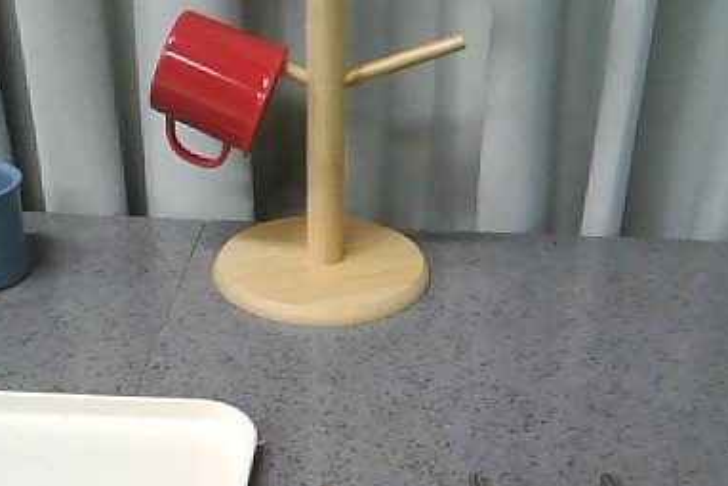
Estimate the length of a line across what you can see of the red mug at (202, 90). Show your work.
True size ~ 6.8 cm
Opposite edges: (156, 71), (262, 114)
Size in pixels = sqrt((262 - 156)**2 + (114 - 71)**2) = 114 px
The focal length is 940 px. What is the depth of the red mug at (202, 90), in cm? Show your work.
Distance from the camera = focal length * true size / size in pixels = 940 * 6.8 / 114 = 56.1 cm
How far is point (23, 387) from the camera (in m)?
0.527
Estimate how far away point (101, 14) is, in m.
0.685
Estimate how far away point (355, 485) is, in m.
0.472
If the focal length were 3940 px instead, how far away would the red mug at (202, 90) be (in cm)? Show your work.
Distance from the camera = focal length * true size / size in pixels = 3940 * 6.8 / 114 = 235.0 cm
